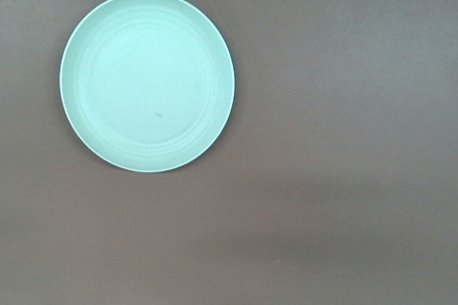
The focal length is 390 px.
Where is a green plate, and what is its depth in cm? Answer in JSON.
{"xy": [147, 81], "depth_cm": 51.4}
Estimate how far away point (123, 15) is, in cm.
48.5
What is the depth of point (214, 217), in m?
0.577
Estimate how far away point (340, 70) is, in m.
0.520
